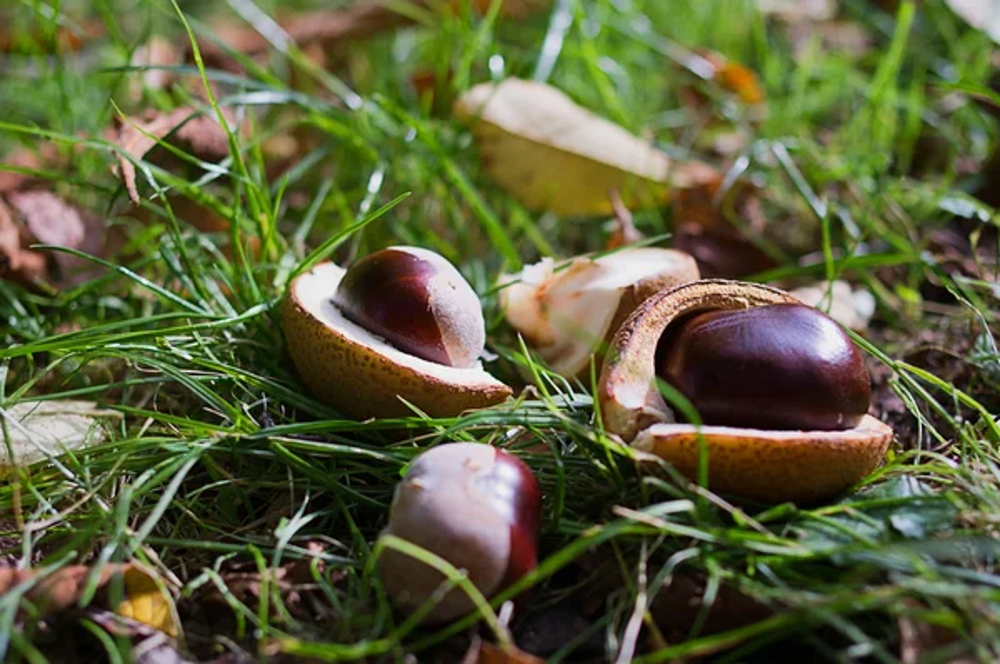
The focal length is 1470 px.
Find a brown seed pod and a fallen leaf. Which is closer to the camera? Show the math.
Brown seed pod: at (725, 444), depth ≈ 21.5 cm
Fallen leaf: at (565, 152), depth ≈ 33.0 cm
Compare the depths: 21.5 < 33.0
Answer: brown seed pod
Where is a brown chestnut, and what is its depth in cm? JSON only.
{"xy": [767, 369], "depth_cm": 22.1}
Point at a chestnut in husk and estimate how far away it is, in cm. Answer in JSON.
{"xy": [744, 392], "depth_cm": 22.1}
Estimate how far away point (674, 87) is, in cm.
42.2
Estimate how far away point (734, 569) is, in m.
0.213
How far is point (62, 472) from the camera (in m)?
0.235
